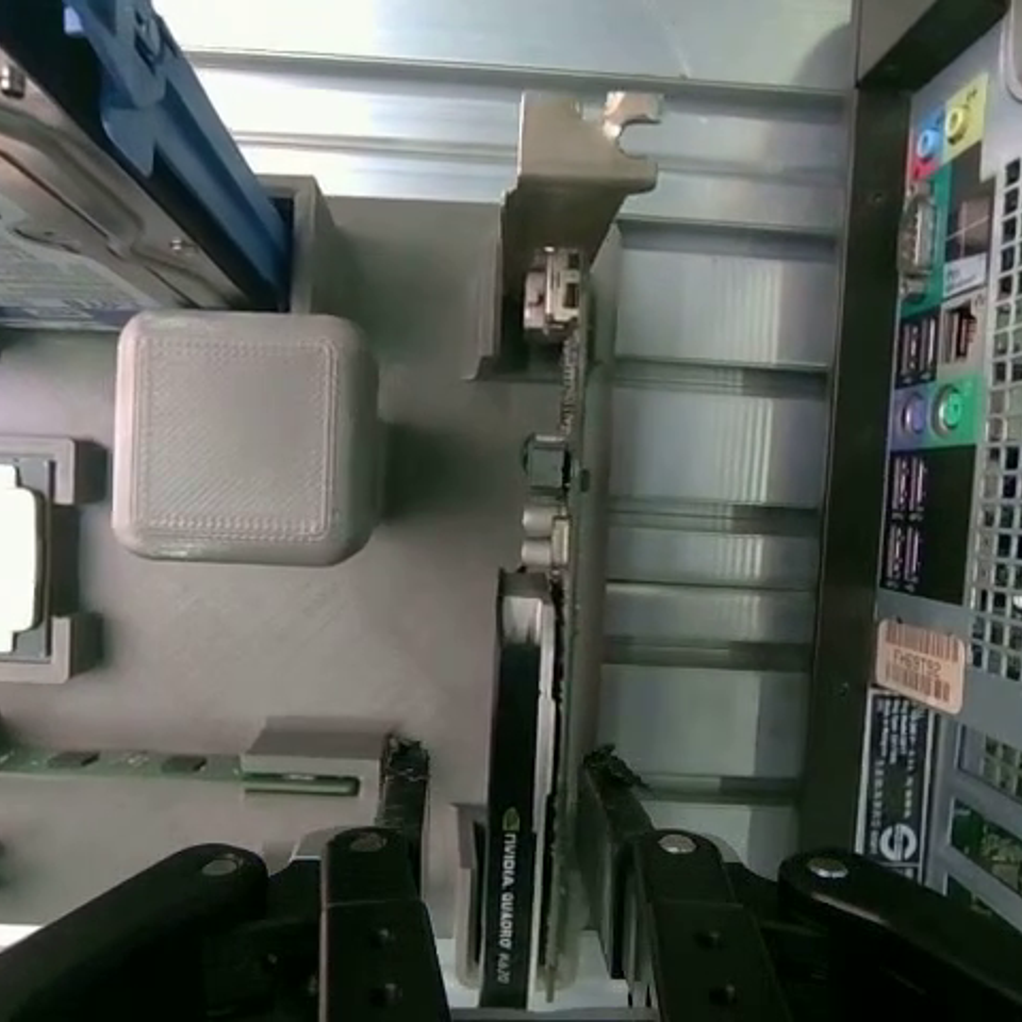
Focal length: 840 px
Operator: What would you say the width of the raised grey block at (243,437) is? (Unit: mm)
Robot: 30 millimetres wide.
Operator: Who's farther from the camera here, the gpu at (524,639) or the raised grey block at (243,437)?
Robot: The gpu, it's more distant.
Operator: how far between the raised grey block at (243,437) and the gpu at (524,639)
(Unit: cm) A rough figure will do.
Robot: Roughly 8 centimetres in a straight line.
